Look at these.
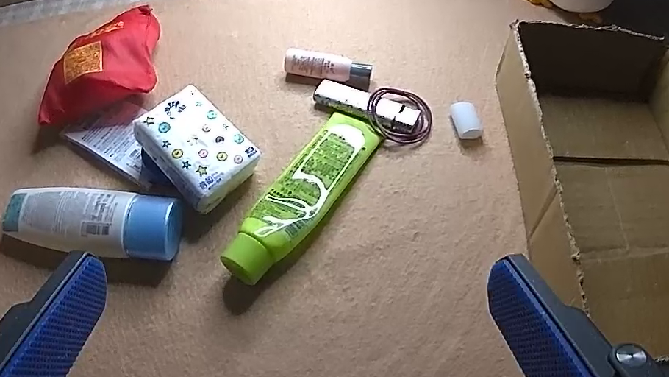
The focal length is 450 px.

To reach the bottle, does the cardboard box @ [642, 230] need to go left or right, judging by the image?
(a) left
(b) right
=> (a) left
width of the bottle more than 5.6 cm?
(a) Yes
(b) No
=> (b) No
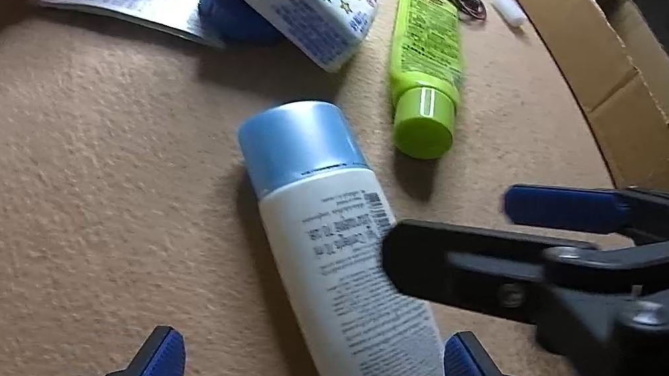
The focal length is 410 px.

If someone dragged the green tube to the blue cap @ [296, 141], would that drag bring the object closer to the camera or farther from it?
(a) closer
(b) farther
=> (a) closer
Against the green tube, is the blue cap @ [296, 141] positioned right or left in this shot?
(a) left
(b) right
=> (a) left
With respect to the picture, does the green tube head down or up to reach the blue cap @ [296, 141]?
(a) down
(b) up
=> (a) down
